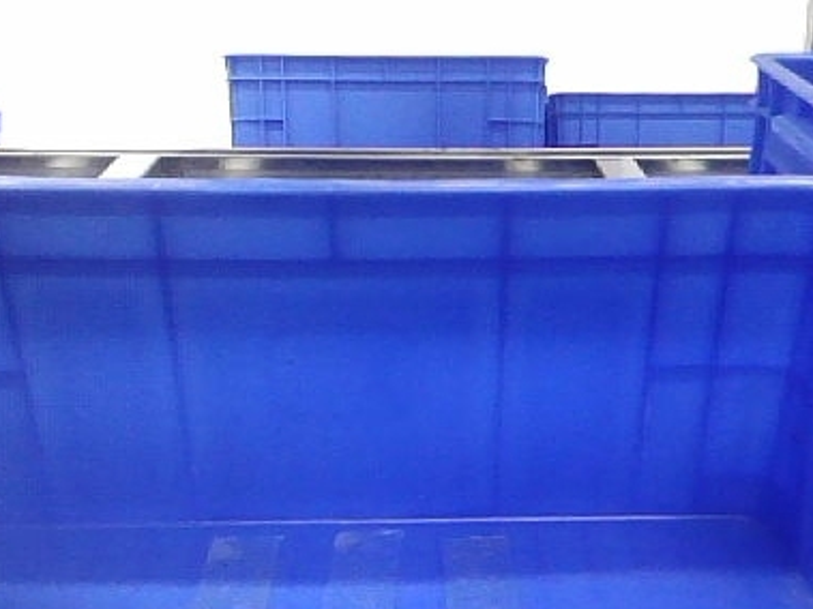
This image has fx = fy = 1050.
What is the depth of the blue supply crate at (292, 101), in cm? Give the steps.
Real size ≈ 43.6 cm
Edge pixels: (232, 101), (543, 101)
Size in pixels = 543 - 232 = 311 px
Depth = focal length × real size / size in pixels = 1050 × 43.6 / 311 = 147.2 cm
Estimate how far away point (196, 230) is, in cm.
42.2
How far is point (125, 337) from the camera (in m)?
0.442
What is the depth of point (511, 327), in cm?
44.8
